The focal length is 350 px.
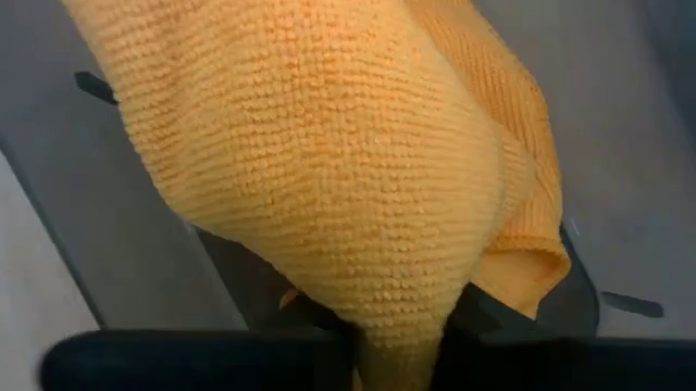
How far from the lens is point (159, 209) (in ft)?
0.389

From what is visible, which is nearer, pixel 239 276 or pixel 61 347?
pixel 61 347

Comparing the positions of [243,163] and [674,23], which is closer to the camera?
[243,163]

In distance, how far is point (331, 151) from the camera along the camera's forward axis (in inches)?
2.62

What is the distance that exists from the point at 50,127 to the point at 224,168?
0.090 metres

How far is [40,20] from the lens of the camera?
0.383ft

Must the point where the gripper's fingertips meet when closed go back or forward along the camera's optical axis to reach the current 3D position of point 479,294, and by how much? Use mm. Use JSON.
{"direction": "back", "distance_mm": 37}

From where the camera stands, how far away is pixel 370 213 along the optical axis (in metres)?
0.067

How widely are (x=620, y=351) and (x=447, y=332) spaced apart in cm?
3.5

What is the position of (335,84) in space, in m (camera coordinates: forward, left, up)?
(0.067, 0.003, 0.021)

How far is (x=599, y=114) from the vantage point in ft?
0.458

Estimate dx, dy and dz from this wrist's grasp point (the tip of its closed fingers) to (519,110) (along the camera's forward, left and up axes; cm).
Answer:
(0.0, -4.2, 4.6)

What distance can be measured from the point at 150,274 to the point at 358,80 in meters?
0.097

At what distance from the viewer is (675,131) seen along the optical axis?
143mm

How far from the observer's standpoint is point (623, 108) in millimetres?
141

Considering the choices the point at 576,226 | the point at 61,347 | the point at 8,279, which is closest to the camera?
the point at 61,347

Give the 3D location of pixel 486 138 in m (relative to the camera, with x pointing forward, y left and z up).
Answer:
(0.082, -0.032, 0.014)

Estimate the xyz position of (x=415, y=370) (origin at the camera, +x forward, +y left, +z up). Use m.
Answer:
(0.072, -0.013, -0.036)

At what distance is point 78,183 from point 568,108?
180 mm

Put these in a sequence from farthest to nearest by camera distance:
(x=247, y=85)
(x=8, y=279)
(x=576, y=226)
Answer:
(x=576, y=226) → (x=8, y=279) → (x=247, y=85)

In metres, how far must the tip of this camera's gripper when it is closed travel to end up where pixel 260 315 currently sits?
0.048

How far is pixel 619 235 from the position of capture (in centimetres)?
13.8

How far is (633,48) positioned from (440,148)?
130 millimetres

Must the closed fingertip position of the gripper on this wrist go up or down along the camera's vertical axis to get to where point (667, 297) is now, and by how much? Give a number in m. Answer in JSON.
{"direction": "down", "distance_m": 0.021}

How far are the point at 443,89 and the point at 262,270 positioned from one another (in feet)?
0.273

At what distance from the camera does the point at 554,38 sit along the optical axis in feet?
0.455

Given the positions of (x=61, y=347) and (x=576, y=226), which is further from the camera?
(x=576, y=226)
